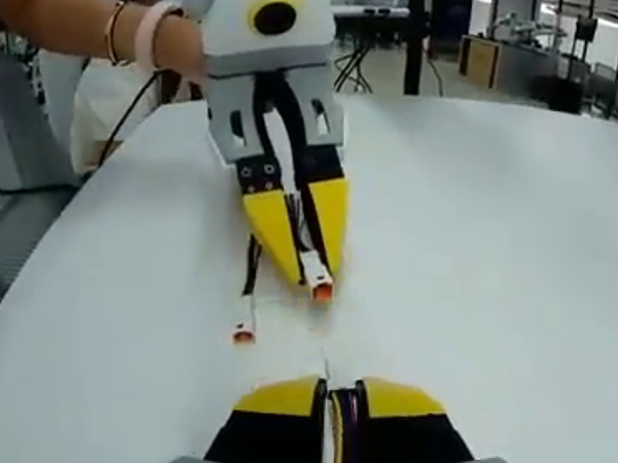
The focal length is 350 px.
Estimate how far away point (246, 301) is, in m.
0.184
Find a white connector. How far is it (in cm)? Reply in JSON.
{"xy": [318, 279], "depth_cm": 16.5}
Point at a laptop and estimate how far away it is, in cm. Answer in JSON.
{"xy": [384, 0], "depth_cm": 53.7}
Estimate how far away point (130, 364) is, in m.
0.145
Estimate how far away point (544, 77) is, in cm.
369.8
